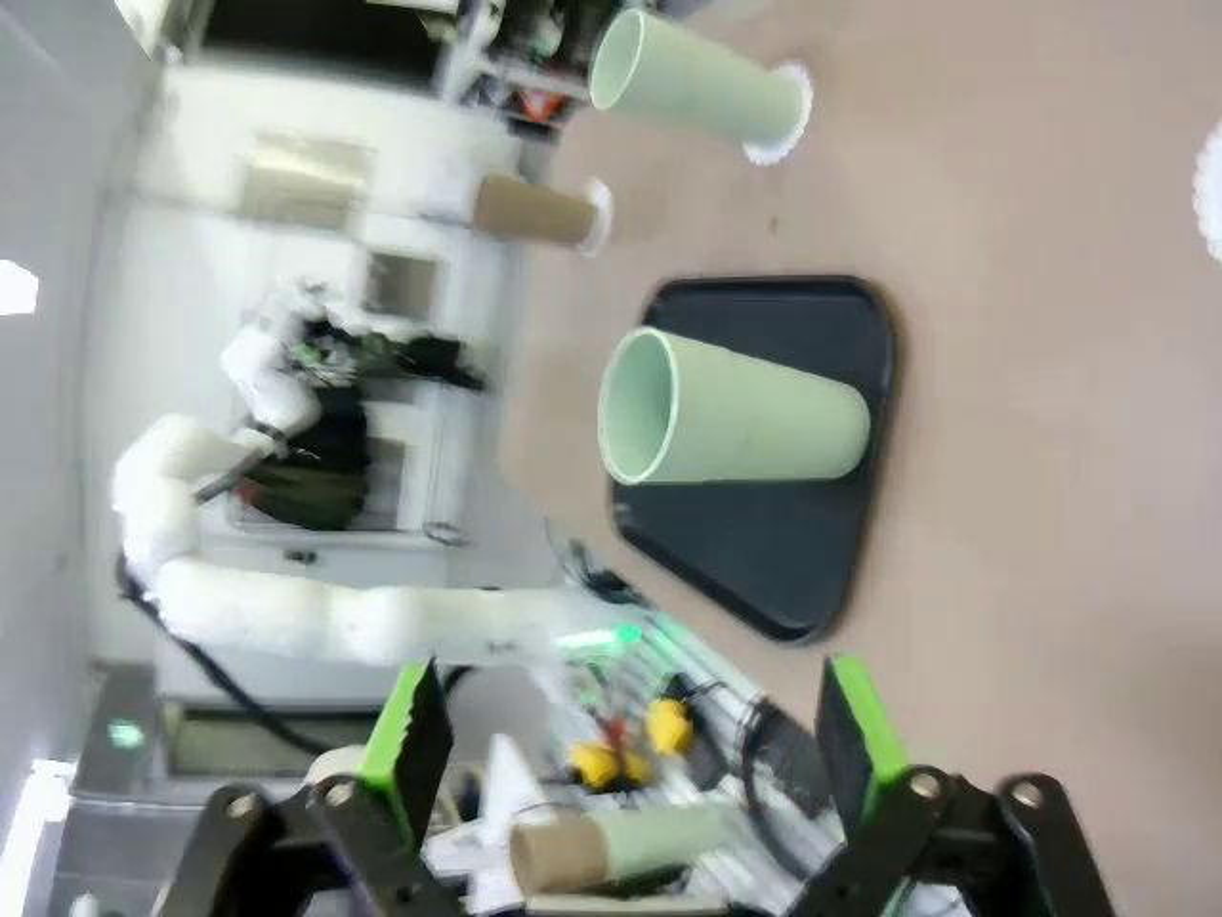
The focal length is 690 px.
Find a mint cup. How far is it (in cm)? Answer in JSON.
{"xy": [694, 411], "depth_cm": 35.3}
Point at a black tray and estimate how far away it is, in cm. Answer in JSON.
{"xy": [766, 549], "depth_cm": 51.4}
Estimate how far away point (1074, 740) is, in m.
0.282
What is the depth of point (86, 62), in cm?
224.3
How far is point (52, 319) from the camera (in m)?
2.714
